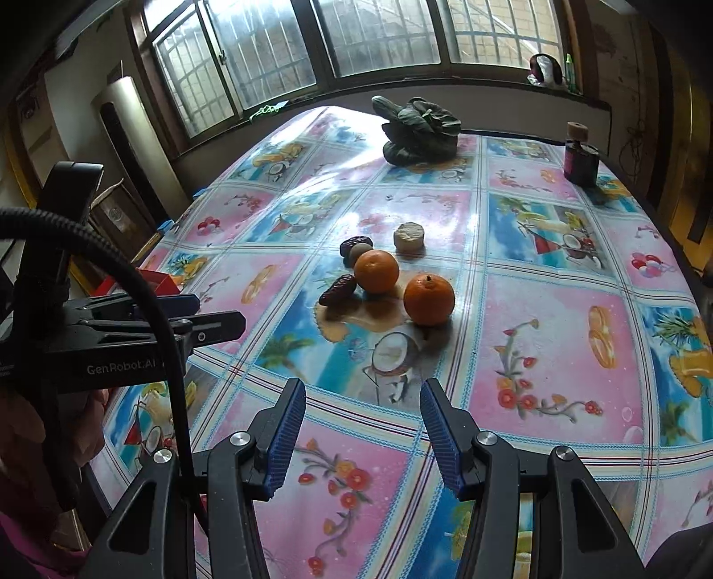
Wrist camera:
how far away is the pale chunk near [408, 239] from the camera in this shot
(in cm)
Along the camera's viewing axis, the pale chunk near [408, 239] is 22.9 centimetres out.
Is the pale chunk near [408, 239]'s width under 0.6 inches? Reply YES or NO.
NO
